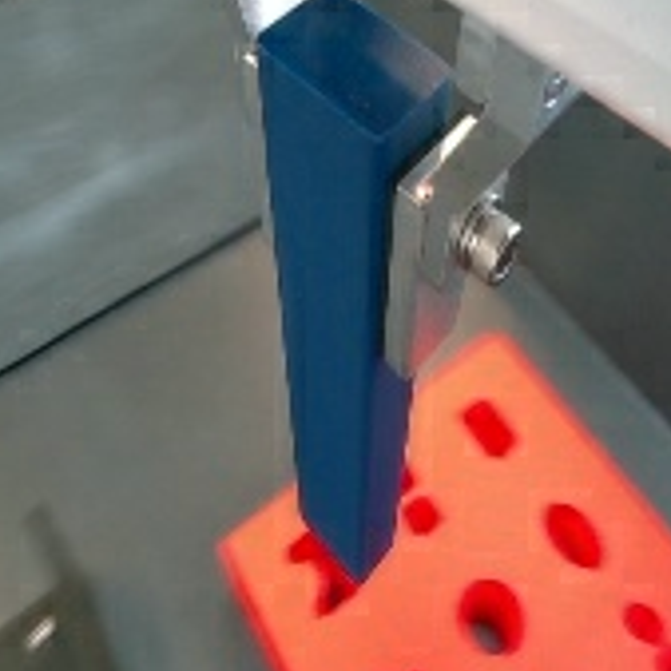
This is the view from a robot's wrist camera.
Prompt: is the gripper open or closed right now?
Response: it's closed around the blue piece.

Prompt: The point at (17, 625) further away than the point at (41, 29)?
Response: No

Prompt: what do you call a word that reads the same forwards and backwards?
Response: a palindrome

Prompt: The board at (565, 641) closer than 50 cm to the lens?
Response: Yes

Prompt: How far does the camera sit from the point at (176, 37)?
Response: 57.2 cm

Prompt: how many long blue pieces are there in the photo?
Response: there's just one long blue piece.

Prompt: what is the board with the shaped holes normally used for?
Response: it's normally used for fitting matching shaped pegs into its holes.

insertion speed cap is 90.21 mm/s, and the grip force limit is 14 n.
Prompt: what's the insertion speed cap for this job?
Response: 90.21 mm/s

